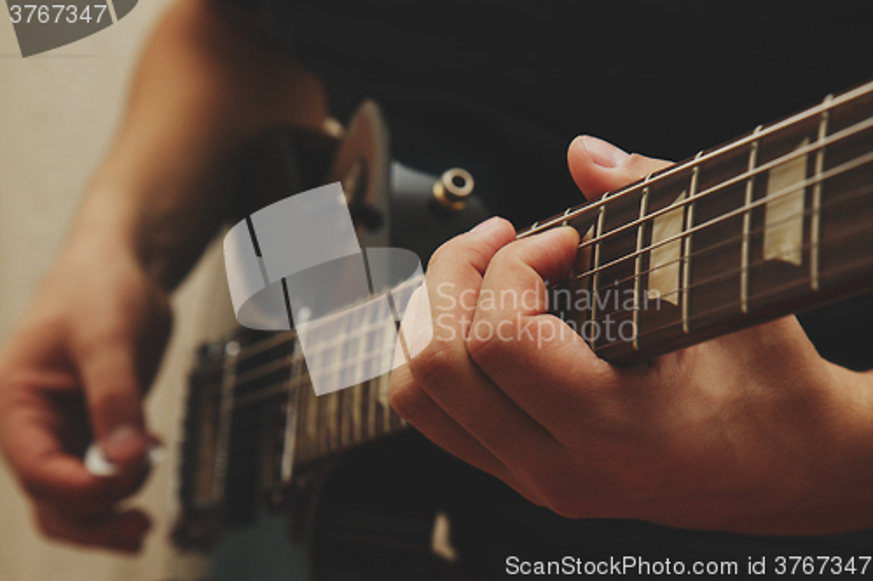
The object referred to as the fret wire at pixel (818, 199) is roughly 4.6 centimeters long.
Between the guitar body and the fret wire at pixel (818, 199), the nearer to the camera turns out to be the fret wire.
